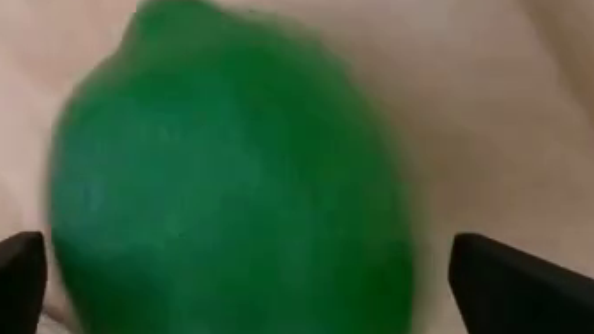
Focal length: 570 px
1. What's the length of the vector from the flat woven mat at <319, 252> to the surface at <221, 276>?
Can't see any flat woven mat.
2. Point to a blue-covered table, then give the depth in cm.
No blue-covered table visible.
